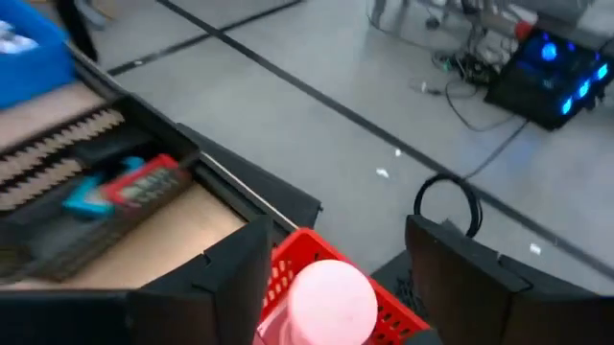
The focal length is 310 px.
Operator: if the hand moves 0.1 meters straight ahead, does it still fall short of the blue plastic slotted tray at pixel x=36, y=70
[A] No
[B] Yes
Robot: [B]
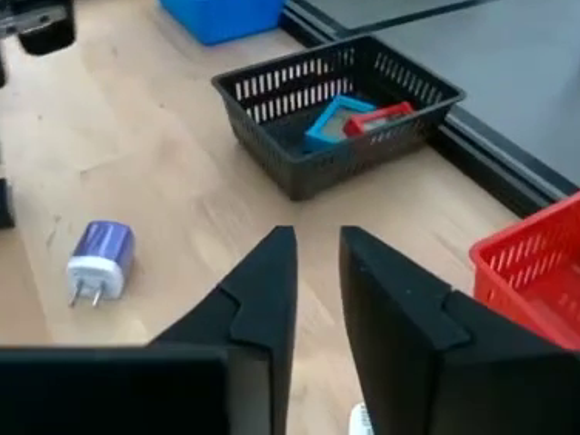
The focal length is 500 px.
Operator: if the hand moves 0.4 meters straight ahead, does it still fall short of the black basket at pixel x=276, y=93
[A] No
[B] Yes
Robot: [A]
